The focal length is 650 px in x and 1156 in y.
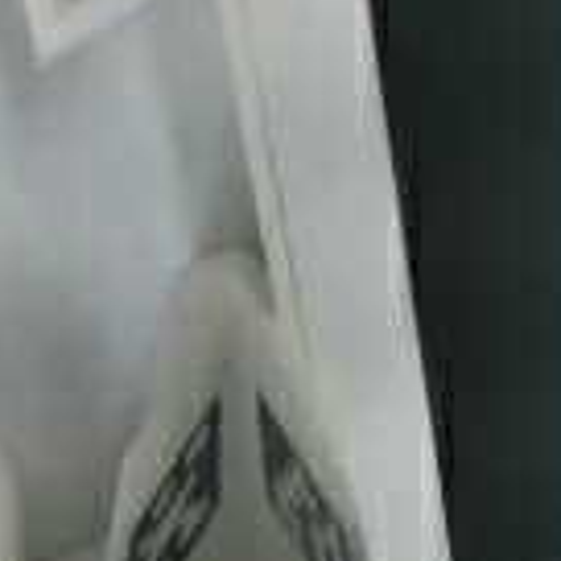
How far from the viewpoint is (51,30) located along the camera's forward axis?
0.359 ft

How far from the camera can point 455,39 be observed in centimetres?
14.6

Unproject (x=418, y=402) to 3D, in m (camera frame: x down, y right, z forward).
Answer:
(0.013, 0.026, 0.128)

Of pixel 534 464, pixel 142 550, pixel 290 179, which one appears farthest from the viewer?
pixel 534 464

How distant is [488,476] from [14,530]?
0.113m

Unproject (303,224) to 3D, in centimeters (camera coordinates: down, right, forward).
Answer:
(-0.6, 0.4, 12.0)

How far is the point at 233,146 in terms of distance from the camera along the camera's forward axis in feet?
0.464

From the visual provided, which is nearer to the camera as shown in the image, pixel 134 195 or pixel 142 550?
pixel 142 550

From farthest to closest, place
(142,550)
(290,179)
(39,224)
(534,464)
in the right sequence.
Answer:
(534,464), (39,224), (290,179), (142,550)

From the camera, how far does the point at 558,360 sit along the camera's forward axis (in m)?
0.163

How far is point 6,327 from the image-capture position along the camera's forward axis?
0.142 metres

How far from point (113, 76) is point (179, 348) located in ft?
0.120

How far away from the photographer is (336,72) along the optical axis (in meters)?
0.116

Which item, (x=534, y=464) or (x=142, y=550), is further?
(x=534, y=464)

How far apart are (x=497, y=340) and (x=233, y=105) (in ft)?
0.232

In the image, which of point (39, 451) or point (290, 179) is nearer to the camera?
point (290, 179)

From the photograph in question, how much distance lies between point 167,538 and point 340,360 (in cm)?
4.6

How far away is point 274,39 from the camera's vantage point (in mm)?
114

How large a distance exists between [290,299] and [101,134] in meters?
0.048

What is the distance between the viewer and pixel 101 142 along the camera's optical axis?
0.453ft

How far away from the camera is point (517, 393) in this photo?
16.3cm

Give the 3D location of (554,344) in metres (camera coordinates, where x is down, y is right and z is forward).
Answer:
(0.009, 0.065, 0.162)

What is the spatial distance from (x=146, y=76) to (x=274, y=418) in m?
0.059
